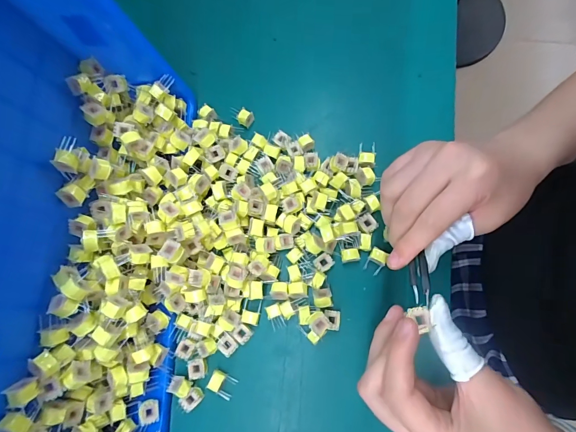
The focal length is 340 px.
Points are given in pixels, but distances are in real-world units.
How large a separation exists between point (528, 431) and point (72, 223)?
34.6 cm

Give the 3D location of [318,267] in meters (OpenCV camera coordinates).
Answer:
(0.028, 0.047, 0.304)

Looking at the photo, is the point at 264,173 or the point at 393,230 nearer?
the point at 393,230

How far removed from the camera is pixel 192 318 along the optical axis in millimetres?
299

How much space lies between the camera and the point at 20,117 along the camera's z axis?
238 millimetres

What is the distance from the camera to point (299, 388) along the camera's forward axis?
11.39 inches

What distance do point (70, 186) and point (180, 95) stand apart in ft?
0.463

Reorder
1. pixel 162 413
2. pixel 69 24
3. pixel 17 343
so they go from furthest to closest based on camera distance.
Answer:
pixel 162 413, pixel 69 24, pixel 17 343

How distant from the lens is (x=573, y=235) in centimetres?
30.4

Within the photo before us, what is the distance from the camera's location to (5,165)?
0.227 metres

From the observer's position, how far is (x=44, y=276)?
0.812 feet

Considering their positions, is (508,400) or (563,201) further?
(563,201)

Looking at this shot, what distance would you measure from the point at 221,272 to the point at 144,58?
200 millimetres

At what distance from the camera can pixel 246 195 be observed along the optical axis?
30.8cm

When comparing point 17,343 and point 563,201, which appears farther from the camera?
point 563,201

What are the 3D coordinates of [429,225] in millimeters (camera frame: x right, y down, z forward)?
(96, 7, 226)

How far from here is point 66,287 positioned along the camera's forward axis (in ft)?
0.781

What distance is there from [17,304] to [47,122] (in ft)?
0.439

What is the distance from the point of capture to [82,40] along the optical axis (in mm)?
272

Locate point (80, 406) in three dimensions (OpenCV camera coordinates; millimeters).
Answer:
(-157, 144, 254)

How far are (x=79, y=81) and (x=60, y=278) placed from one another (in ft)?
0.503

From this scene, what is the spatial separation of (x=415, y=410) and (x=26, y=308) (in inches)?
10.30

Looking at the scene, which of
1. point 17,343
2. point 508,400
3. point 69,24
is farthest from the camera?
point 69,24
